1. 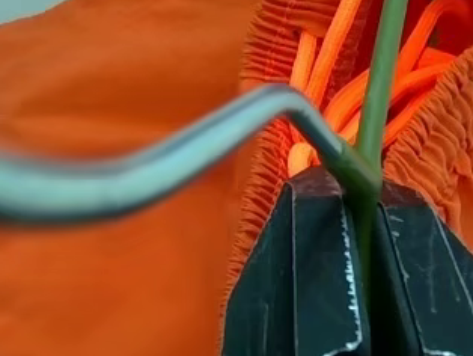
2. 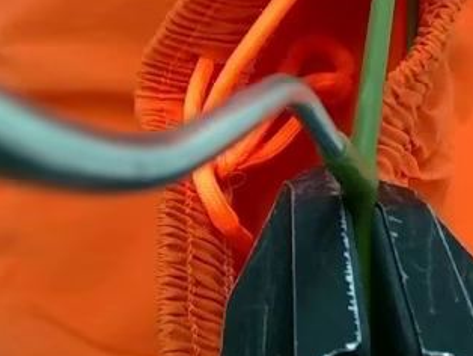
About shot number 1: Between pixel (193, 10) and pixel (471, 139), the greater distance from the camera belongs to pixel (193, 10).
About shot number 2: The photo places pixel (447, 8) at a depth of 110 mm.
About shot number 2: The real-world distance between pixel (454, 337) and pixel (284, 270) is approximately 20 mm.
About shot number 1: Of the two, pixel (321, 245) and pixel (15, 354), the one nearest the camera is pixel (321, 245).
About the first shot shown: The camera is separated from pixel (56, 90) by 261 mm.
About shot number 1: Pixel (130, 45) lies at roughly 269 mm from the camera.
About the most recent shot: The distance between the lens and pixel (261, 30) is 115 mm.
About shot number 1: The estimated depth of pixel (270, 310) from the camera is 65 mm.
